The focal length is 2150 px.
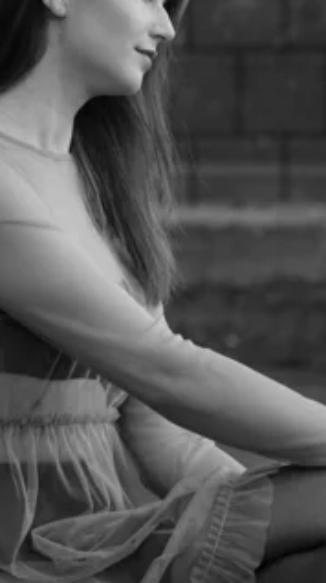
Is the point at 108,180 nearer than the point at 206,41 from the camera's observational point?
Yes

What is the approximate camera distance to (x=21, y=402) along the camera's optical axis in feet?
9.72

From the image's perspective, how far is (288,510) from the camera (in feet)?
9.35

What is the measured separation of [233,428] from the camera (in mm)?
2848

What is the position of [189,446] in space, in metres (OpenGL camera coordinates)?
(0.04, -0.23, -3.25)

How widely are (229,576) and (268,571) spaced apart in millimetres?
57

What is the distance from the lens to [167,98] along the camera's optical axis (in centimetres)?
342

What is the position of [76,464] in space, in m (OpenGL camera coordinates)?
(-0.12, -0.24, -2.99)

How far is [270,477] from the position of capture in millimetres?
2895

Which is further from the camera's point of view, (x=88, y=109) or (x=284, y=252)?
(x=284, y=252)

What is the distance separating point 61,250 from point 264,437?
365 mm

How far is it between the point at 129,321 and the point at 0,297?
178 millimetres

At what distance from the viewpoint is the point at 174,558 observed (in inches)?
112

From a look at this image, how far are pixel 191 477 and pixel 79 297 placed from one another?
1.06ft

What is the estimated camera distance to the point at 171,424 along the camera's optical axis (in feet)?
10.7

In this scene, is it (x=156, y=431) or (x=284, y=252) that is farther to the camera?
(x=284, y=252)

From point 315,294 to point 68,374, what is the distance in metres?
7.71

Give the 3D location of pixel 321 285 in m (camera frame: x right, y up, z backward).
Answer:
(0.79, 0.03, -10.67)

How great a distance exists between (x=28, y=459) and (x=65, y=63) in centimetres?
58

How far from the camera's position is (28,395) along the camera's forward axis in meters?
2.97

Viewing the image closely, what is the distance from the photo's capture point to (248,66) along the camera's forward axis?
37.0 feet
